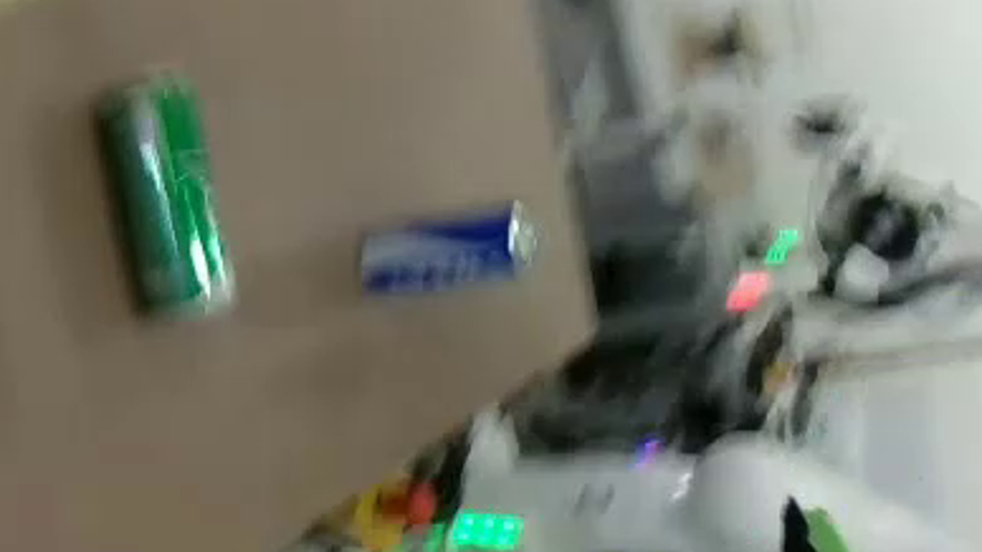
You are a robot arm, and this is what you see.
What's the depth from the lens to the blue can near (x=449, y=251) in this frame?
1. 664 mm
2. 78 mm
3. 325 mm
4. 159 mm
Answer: 1
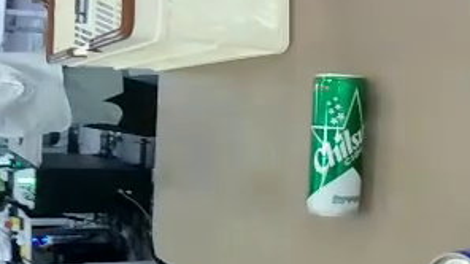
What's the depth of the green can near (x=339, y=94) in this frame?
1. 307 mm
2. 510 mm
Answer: 2
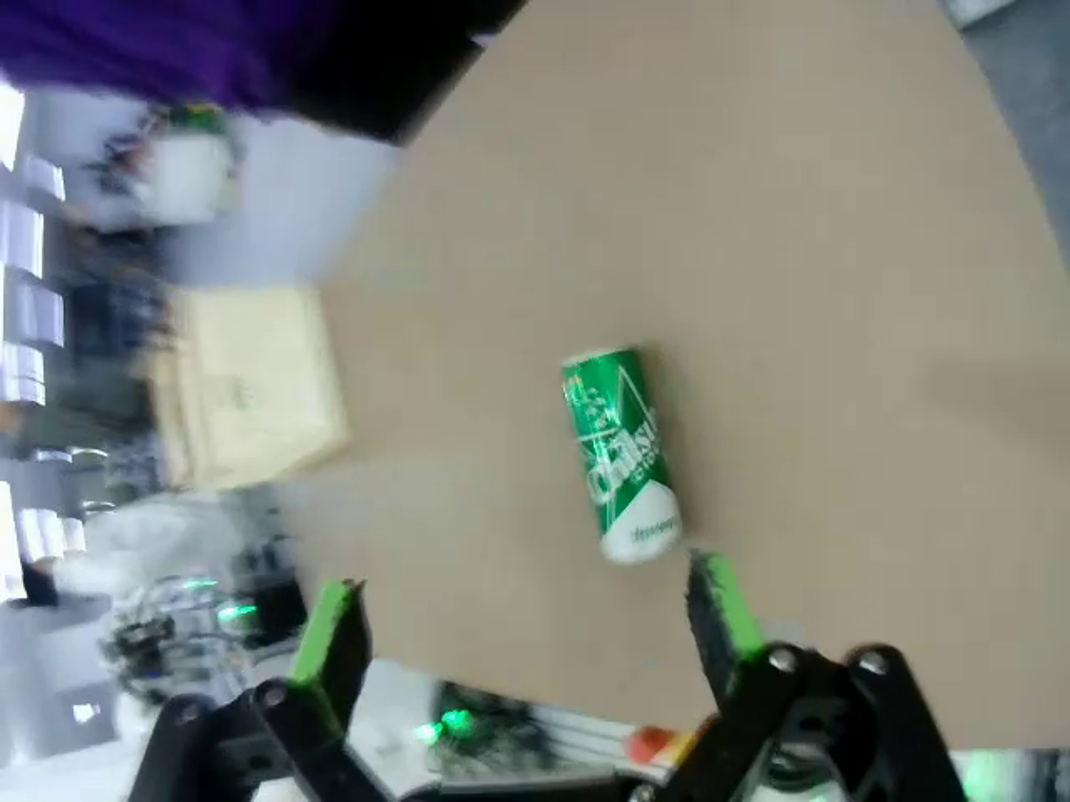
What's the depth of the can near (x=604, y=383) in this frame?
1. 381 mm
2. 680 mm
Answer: 1
